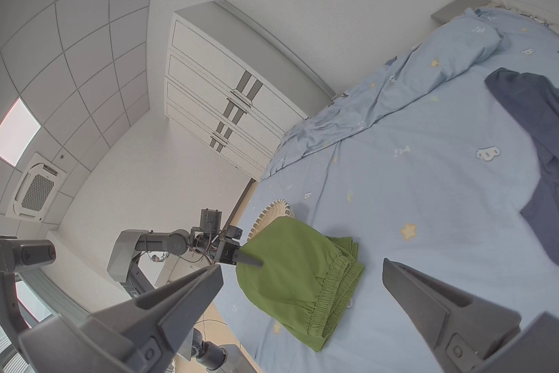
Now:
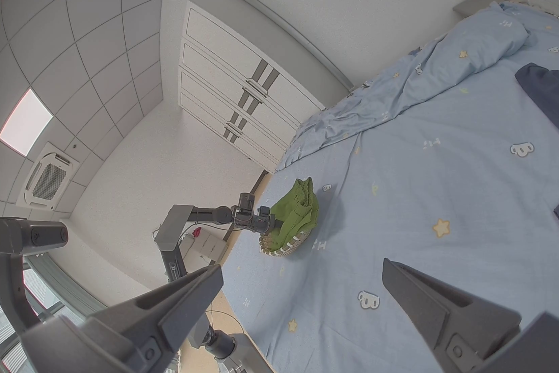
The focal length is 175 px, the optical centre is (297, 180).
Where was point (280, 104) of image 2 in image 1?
[265, 114]
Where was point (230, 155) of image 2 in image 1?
[217, 163]
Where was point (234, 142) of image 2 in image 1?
[221, 151]
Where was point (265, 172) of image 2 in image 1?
[252, 180]
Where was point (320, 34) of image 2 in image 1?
[303, 44]
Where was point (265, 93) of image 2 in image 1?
[250, 103]
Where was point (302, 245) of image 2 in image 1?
hidden
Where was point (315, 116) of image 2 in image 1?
[298, 125]
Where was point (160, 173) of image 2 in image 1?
[147, 184]
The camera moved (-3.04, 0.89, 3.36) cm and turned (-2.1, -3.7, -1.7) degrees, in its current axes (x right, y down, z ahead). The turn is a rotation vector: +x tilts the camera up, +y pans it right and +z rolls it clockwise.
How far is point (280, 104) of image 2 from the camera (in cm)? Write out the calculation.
Same point in image 1: (265, 114)
Lens distortion: small
Without the rotation = (265, 114) rotated by (2.1, 3.7, 1.7) degrees = (278, 106)
Disparity in x = 278 - 280 = -2 px, too small to triangulate
Depth ~ 153.2 cm
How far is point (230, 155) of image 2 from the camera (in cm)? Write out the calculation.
Same point in image 1: (217, 163)
Lens distortion: small
Without the rotation = (217, 163) rotated by (2.1, 3.7, 1.7) degrees = (231, 155)
Disparity in x = 231 - 230 = 1 px, too small to triangulate
Depth ~ 369.3 cm
